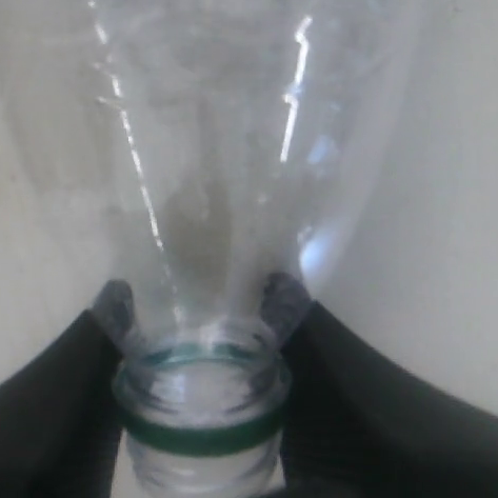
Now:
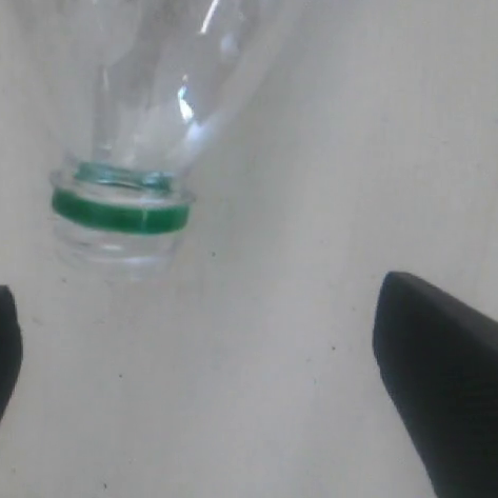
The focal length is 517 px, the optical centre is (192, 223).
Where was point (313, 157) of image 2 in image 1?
[422, 196]
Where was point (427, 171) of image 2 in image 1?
out of view
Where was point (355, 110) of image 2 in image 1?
[468, 125]
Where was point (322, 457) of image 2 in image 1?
out of view
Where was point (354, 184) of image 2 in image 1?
[488, 220]
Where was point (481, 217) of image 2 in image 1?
out of view
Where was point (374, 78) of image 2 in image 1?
[486, 79]
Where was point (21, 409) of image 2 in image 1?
out of view
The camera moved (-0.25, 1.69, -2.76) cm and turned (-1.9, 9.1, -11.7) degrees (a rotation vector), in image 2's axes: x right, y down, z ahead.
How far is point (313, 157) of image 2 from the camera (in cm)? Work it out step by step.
Match in image 1: (422, 196)
Lens distortion: small
Corrected for the turn = (422, 196) rotated by (1.9, -9.1, 11.7) degrees = (332, 217)
Disparity in y = 217 − 157 = 60 px
Pixels from centre = 217 − 223 = -6 px
Depth = (focal length × move down − pixels from centre × move ahead) / disparity = (517 × 1.69 − (-6) × (-2.76)) / 60 = (873.73 − 16.56) / 60 = 857.17 / 60 = 14.3 cm
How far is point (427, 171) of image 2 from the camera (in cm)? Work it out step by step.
Match in image 1: out of view, so can't triangulate
Depth ≈ 13.8 cm
